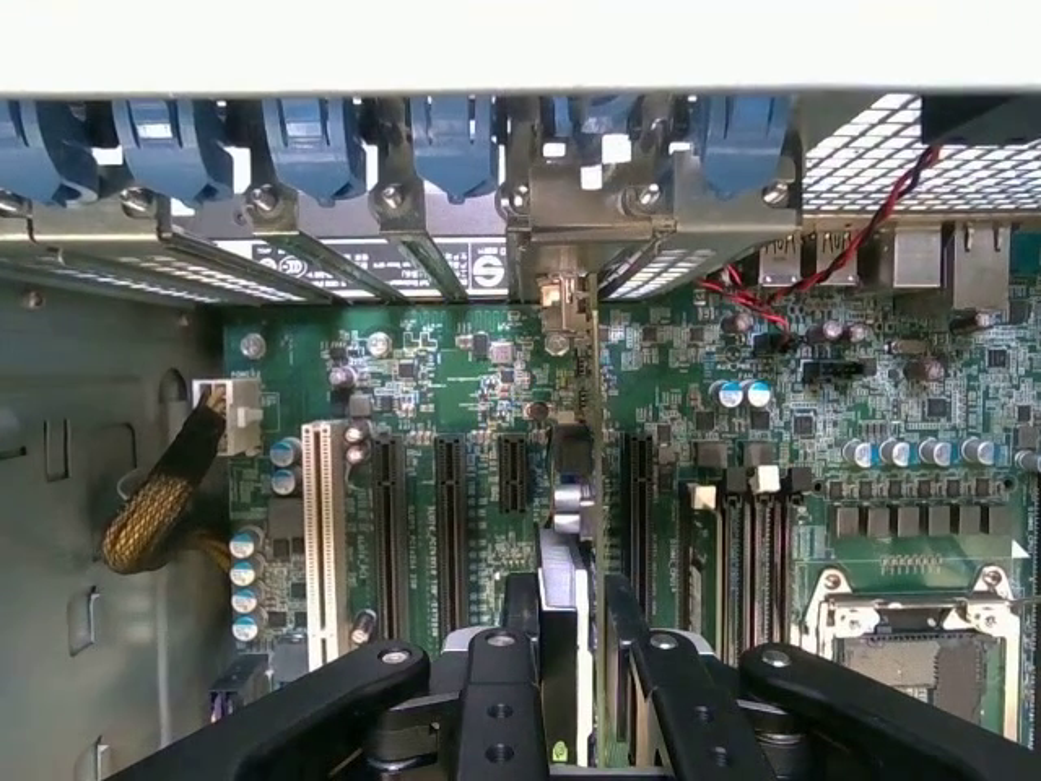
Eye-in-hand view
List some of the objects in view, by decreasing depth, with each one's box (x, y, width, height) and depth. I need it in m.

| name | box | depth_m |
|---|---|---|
| black RAM slot | [372, 434, 38, 205] | 0.210 |
| black RAM slot | [498, 434, 31, 79] | 0.209 |
| black RAM slot | [434, 434, 34, 205] | 0.208 |
| black RAM slot | [621, 433, 33, 182] | 0.207 |
| blue silver capacitor | [709, 381, 36, 27] | 0.207 |
| blue silver capacitor | [270, 467, 33, 29] | 0.206 |
| blue silver capacitor | [268, 438, 35, 31] | 0.206 |
| blue silver capacitor | [231, 609, 36, 34] | 0.206 |
| blue silver capacitor | [740, 379, 33, 29] | 0.206 |
| green motherboard | [224, 236, 817, 506] | 0.203 |
| red and black wire | [699, 146, 241, 184] | 0.202 |
| white expansion slot | [301, 421, 49, 249] | 0.199 |
| white power connector | [192, 377, 72, 80] | 0.194 |
| braided cable bundle | [101, 386, 128, 188] | 0.144 |
| blue plastic latch | [569, 96, 69, 68] | 0.093 |
| blue plastic latch | [410, 96, 89, 107] | 0.090 |
| blue plastic latch | [112, 99, 121, 108] | 0.088 |
| blue plastic latch | [691, 96, 101, 103] | 0.088 |
| blue plastic latch | [0, 101, 99, 106] | 0.088 |
| blue plastic latch | [262, 98, 104, 109] | 0.087 |

